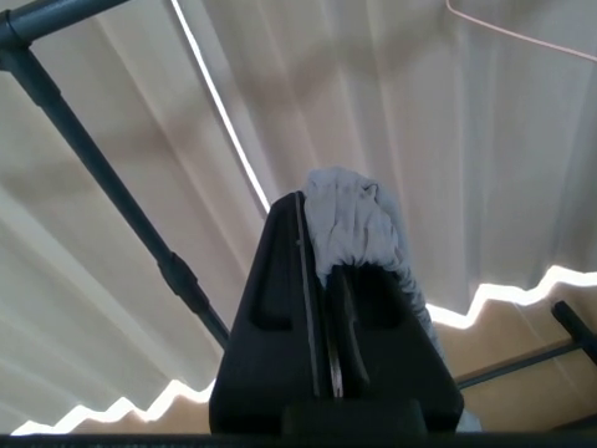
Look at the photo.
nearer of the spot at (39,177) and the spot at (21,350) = The spot at (39,177).
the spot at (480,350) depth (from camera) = 44.3 in.
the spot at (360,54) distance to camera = 25.4 in.
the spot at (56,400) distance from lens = 46.2 in.
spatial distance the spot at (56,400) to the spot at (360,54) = 49.7 in.
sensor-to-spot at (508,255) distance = 42.1 in.
